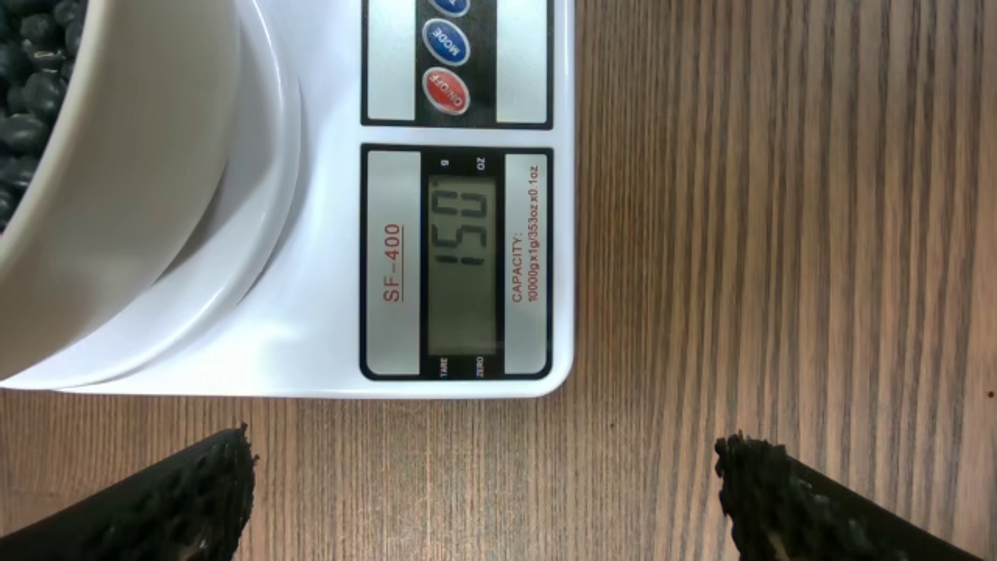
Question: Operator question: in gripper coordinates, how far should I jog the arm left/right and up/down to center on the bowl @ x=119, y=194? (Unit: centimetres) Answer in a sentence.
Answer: To center the bowl @ x=119, y=194 on the tool axis, the gripper moves 5.8 centimetres to the left and 5.0 centimetres up.

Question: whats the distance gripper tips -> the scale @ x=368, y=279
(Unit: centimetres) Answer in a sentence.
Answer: The separation between the fingertips and the scale @ x=368, y=279 measures 7.1 centimetres.

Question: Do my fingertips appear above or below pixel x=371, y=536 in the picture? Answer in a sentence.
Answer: The fingertips appear above pixel x=371, y=536 in the picture.

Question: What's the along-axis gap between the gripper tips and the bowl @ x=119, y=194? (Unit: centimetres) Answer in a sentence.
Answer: For the fingertips to be even with the bowl @ x=119, y=194, the arm must advance 0.5 centimetres.

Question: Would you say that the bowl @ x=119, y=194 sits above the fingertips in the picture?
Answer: Yes.

